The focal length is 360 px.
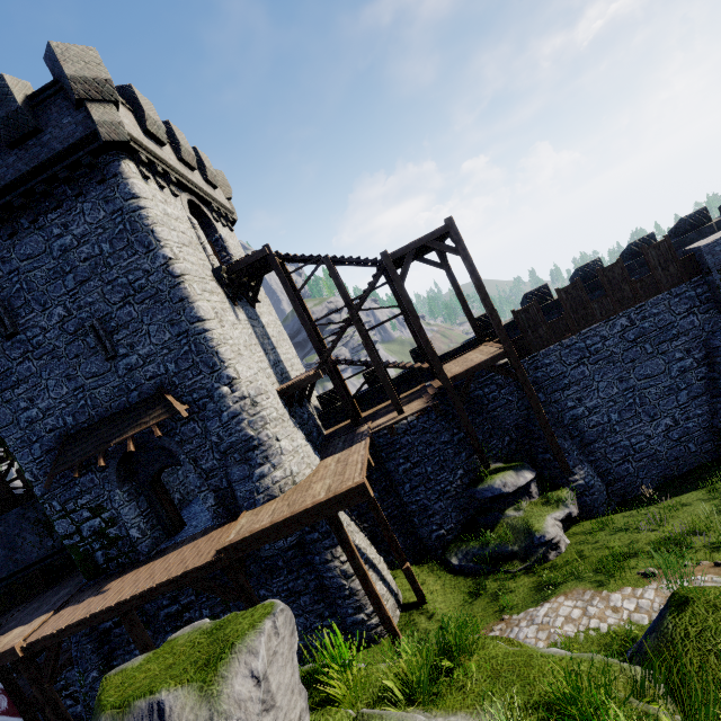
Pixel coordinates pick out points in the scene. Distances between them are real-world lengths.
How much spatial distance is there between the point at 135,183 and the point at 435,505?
17.2 meters

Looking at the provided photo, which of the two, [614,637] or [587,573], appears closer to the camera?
[614,637]

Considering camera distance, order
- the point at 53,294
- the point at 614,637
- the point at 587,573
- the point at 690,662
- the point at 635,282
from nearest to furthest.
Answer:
the point at 690,662, the point at 614,637, the point at 587,573, the point at 53,294, the point at 635,282

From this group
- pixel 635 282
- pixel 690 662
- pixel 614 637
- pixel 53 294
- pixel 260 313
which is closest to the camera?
pixel 690 662

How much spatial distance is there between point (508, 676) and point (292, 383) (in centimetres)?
1162

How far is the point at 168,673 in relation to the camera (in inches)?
159

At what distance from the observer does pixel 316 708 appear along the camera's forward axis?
5203 millimetres

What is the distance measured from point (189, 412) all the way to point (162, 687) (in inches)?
438

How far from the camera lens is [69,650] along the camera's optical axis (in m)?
17.0

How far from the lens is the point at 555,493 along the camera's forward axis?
50.2 ft

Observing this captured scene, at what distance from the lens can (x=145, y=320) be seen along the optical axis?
1347cm

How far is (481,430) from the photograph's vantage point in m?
16.3

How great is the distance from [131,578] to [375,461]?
10.0 meters

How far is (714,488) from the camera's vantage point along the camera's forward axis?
46.5 ft

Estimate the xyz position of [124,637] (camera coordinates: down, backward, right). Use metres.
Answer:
(10.82, -14.10, -9.23)

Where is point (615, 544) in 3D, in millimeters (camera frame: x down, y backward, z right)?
(6179, -12094, 8560)

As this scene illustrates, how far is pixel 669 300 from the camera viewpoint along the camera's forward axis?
1573 cm

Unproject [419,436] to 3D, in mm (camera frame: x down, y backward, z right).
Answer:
(3349, -15875, 2604)

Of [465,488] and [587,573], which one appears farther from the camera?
[465,488]

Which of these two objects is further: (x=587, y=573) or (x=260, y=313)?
(x=260, y=313)

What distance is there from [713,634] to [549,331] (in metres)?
13.2

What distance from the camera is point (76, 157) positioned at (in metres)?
12.6

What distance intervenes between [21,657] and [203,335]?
1209 cm
